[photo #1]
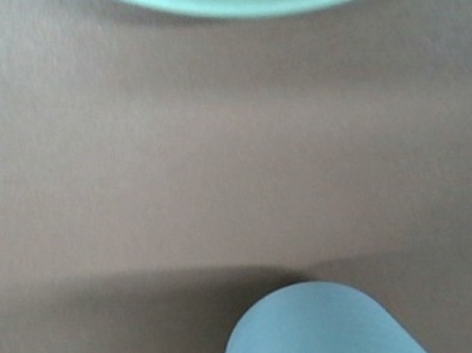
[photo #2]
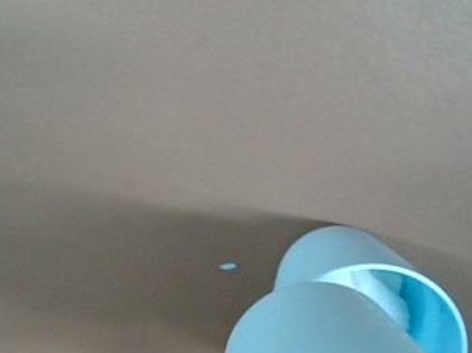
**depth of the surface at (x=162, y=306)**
303 mm.

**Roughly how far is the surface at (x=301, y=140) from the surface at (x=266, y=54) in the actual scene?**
41 mm.

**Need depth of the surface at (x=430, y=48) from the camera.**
274 mm.

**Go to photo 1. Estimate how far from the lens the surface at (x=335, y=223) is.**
204 mm.

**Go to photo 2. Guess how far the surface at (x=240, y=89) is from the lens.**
280 mm.

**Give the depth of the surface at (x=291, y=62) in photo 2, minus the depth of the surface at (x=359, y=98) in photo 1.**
82 mm.

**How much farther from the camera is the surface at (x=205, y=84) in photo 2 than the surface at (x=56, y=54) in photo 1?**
90 mm.

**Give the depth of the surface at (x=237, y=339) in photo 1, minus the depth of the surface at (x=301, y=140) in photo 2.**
-101 mm.

